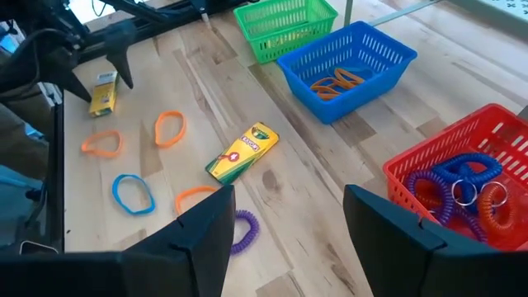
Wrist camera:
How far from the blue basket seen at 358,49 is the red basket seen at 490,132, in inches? 8.5 inches.
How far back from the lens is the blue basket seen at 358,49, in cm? 42.1 centimetres.
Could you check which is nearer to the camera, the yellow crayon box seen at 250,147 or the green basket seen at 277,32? The yellow crayon box.
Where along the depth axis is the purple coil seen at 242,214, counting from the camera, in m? 0.300 metres.
